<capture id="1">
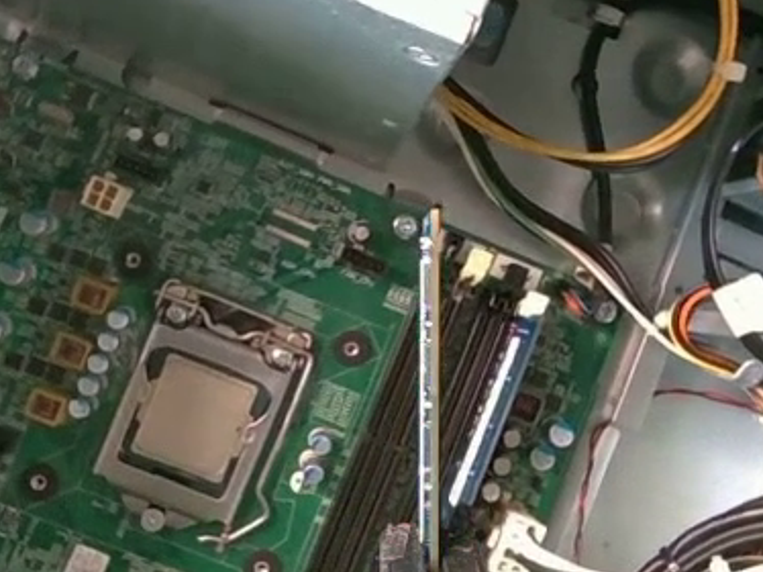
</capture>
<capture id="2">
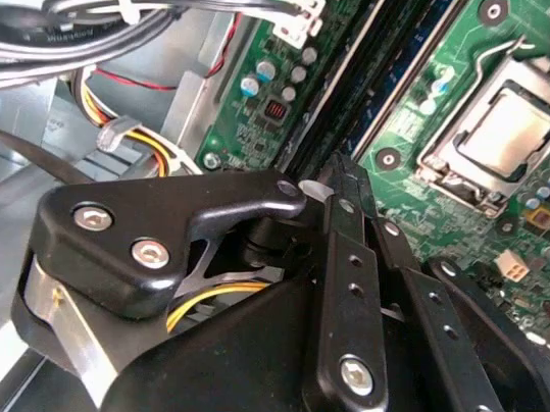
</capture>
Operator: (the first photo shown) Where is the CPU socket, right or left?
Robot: Left.
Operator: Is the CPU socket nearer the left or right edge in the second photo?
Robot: Right.
